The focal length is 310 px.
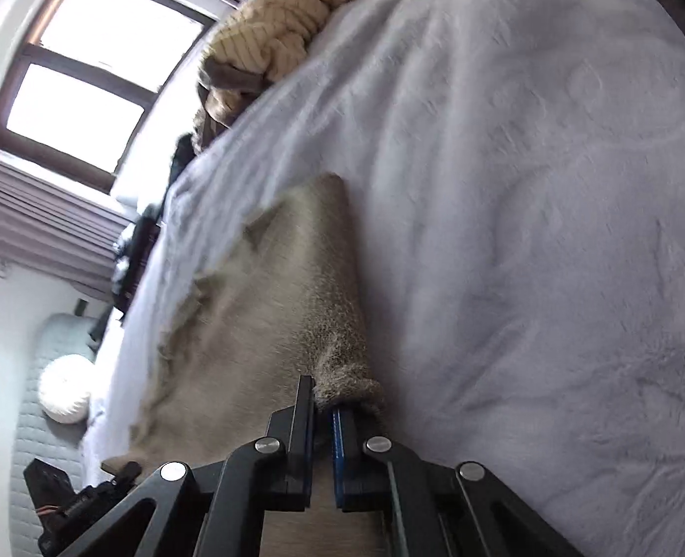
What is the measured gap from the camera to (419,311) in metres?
0.12

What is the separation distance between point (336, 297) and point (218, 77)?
1.622 feet

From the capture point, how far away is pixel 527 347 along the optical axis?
77 mm

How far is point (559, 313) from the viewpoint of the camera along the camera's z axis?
0.07 m

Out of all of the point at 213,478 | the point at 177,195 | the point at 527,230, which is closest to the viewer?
the point at 213,478

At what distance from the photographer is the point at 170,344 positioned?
0.30 m

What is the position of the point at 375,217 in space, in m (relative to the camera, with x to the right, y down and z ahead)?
(0.018, -0.032, 0.158)

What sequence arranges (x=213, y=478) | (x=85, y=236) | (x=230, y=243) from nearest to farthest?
(x=213, y=478)
(x=230, y=243)
(x=85, y=236)

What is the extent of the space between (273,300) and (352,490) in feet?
0.42

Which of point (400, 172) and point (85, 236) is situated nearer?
point (400, 172)

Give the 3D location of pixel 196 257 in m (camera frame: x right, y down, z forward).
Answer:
(-0.177, -0.028, 0.342)

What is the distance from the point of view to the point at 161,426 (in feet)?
0.83

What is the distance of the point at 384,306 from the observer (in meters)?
0.13

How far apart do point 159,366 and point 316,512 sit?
29.0 centimetres

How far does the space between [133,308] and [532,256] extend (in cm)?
81.7

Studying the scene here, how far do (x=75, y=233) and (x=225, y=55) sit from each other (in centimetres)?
187.2

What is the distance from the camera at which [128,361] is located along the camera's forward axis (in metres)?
0.51

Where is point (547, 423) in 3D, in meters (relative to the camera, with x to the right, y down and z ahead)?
(0.057, 0.037, 0.062)

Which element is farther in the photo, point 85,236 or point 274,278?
point 85,236

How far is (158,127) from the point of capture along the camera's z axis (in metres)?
1.39

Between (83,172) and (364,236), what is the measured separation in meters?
2.23

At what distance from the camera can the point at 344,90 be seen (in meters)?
0.22

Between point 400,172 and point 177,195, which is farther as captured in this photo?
point 177,195
